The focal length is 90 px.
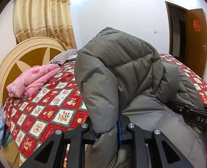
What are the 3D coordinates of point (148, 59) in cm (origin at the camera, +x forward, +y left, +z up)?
(13.5, -7.8, 4.5)

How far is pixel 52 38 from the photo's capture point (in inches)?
47.67

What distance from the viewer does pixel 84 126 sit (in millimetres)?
77

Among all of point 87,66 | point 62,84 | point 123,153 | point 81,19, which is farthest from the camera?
point 81,19

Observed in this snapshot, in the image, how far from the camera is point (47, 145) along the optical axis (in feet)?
0.148

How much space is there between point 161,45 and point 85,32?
2.156m

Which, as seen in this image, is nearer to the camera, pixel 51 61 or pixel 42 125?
pixel 42 125

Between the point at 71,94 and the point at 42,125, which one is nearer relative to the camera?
the point at 42,125

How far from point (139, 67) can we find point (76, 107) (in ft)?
1.033

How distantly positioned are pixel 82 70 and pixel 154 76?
0.120 meters

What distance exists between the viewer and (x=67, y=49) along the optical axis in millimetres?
1600

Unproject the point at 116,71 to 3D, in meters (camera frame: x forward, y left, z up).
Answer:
(0.114, -0.017, 0.016)

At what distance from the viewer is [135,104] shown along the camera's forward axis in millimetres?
127

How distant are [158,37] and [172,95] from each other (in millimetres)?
2418

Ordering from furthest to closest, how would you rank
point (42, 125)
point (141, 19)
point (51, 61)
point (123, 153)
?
point (141, 19) → point (51, 61) → point (42, 125) → point (123, 153)

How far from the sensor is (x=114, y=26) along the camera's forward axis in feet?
6.192

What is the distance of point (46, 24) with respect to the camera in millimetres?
990

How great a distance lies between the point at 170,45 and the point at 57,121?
108.77 inches

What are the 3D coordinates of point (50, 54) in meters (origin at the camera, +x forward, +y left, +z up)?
(1.223, 0.917, 0.502)

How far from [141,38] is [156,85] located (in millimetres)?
2292

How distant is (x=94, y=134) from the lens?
72 millimetres

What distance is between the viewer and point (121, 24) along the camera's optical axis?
1.818m

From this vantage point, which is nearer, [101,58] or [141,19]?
[101,58]
